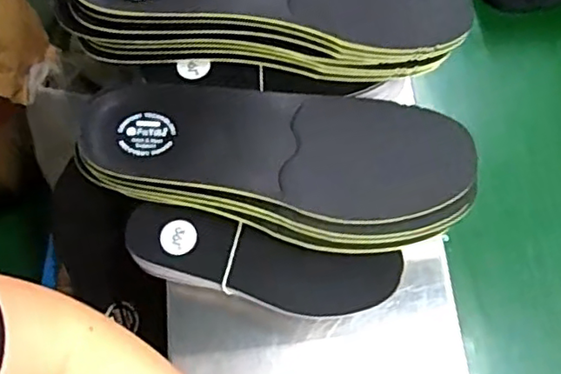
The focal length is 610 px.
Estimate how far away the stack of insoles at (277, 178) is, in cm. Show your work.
Endpoints: (75, 151), (476, 186)
Actual span ≈ 30.5 cm
Span in the image = √((476 - 75)² + (186 - 151)²) = 403 px
Distance from the camera = focal length × actual span / span in the image = 610 × 30.5 / 403 = 46.2 cm
